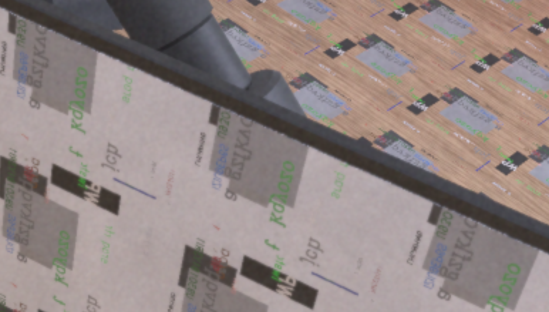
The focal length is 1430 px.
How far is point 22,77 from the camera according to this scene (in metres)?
0.69

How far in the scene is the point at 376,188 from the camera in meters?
0.63

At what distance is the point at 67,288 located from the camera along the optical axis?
765 millimetres

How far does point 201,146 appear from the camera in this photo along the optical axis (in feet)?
2.17

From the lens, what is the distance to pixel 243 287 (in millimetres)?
703

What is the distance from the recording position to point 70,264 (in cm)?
75.3

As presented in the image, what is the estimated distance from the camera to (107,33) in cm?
65.6

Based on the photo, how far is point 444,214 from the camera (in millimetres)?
622
